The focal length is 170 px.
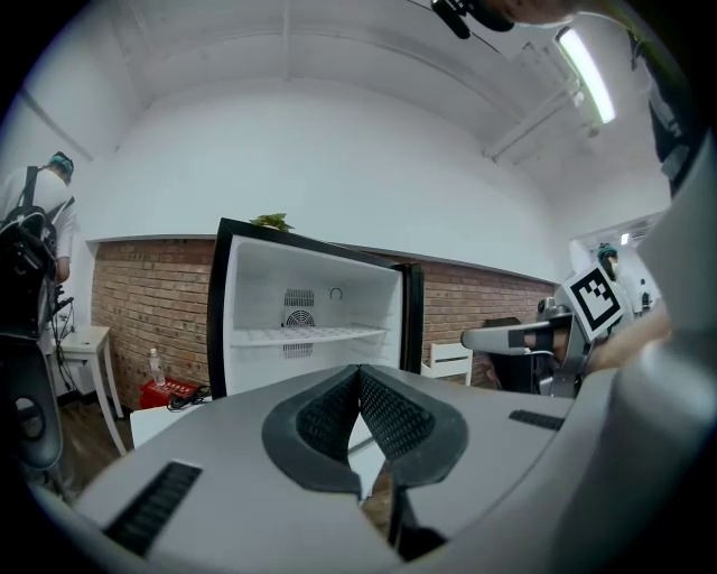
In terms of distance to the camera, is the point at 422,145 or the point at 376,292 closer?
the point at 376,292

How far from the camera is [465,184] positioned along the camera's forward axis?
121.6 cm

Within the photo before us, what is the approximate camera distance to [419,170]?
1.082 meters

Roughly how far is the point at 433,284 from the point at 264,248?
1.126 m

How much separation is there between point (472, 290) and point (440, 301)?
0.360 metres

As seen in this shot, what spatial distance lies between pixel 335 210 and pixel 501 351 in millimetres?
929

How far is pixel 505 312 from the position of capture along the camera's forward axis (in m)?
1.338

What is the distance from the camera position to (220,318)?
6.94 inches

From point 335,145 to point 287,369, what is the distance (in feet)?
4.155

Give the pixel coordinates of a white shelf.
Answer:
(301,333)

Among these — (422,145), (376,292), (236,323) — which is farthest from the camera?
(422,145)

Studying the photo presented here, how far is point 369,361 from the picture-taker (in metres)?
0.469

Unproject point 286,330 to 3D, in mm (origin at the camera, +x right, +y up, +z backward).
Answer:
(-167, -106, -370)

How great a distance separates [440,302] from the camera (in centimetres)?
113.4

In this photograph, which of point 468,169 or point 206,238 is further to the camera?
point 468,169

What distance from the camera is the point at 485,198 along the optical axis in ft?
4.185

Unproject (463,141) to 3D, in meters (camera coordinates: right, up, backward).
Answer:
(1.163, 1.580, -1.350)

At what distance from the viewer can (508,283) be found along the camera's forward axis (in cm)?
139.1
